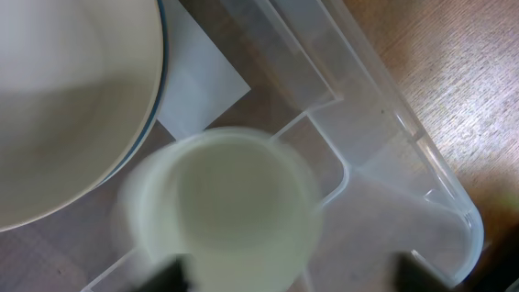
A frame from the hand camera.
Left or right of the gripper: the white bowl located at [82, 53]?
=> Left
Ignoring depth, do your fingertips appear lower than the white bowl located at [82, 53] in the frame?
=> Yes
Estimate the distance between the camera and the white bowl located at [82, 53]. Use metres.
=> About 0.199 meters
